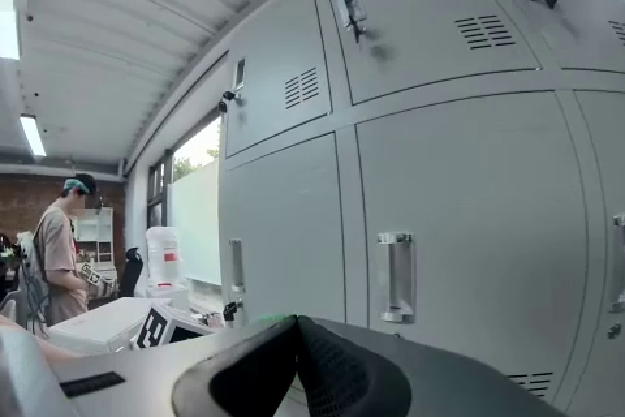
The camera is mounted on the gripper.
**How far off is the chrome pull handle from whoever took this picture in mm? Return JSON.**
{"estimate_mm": 219}

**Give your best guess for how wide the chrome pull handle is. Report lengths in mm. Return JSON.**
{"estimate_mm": 39}

